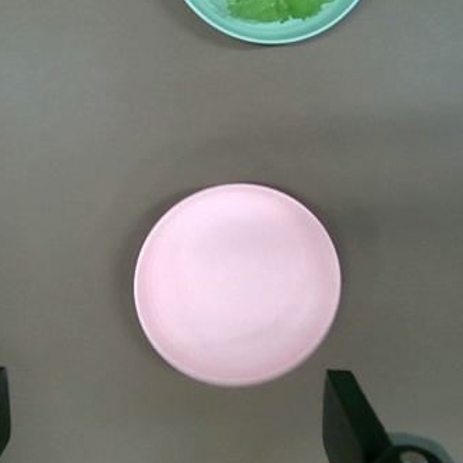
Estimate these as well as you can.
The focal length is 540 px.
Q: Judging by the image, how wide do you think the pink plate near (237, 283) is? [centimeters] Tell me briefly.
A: The real-world width of the pink plate near (237, 283) is close to 19.9 centimeters.
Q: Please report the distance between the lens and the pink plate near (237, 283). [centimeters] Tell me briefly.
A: Seen from the camera, the pink plate near (237, 283) lies at a depth of 54.3 centimeters.
